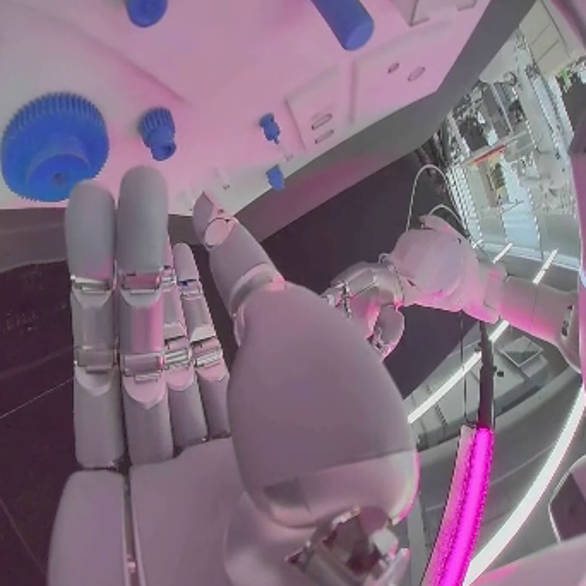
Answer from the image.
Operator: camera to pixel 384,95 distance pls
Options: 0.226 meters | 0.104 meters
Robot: 0.226 meters
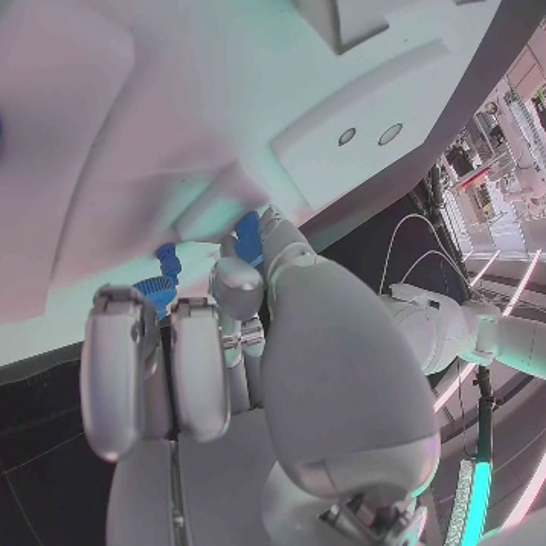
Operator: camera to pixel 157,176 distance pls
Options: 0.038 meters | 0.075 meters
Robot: 0.075 meters
